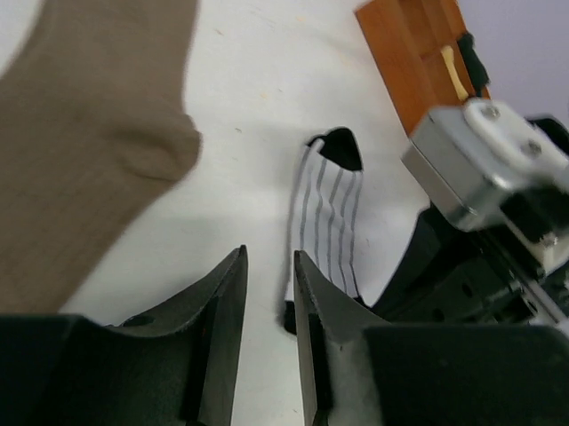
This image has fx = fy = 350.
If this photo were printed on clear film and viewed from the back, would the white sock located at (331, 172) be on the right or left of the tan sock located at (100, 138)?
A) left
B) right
A)
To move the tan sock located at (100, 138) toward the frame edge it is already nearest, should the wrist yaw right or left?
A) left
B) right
B)
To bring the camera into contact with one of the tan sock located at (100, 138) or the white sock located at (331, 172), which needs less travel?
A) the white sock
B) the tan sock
B)
